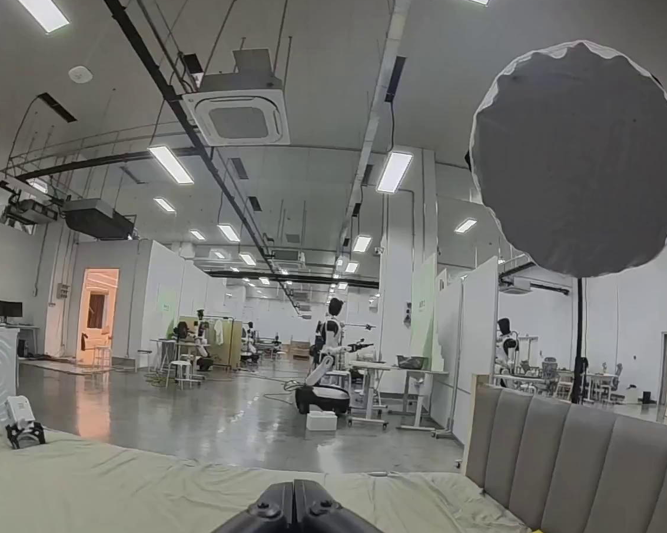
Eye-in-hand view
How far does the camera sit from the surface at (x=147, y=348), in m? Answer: 6.089 m.
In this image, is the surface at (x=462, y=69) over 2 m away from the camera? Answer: Yes.
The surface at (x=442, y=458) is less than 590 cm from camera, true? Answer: Yes.
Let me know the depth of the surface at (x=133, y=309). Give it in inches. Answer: 244.5 in.
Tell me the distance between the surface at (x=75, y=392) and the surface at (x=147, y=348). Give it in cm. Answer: 277.4 cm.
